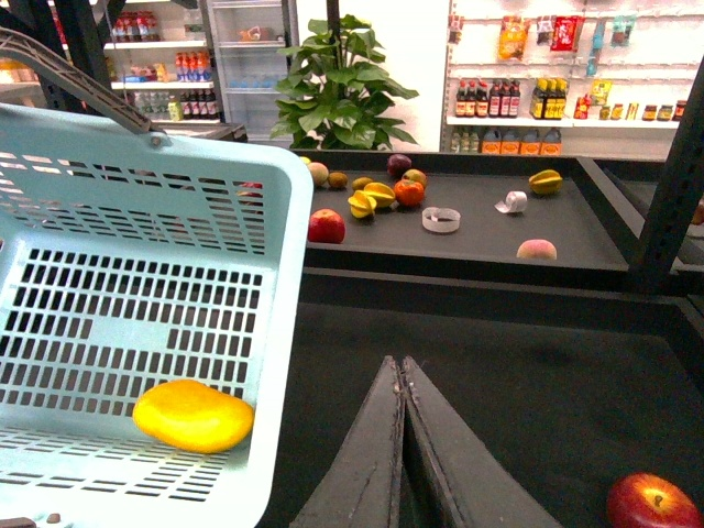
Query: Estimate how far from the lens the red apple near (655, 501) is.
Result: approx. 44.2 cm
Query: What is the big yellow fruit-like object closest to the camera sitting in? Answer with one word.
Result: Basket
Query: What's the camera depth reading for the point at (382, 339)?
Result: approx. 75.0 cm
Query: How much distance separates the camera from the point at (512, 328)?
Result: approx. 77.0 cm
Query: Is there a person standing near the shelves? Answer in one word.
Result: No
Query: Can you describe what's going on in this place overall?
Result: This looks like a small shop or a mock-up of one, with a dark work surface in front and shelves of bottles, jars and packets behind. A pale blue plastic basket holding a yellow item stands on the left, and colorful fruit and vegetables are scattered across the dark surfaces. A leafy green plant stands in the background.
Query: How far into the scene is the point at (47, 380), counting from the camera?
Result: approx. 48.8 cm
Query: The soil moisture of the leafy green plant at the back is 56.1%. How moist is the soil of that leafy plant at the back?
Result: 56.1%
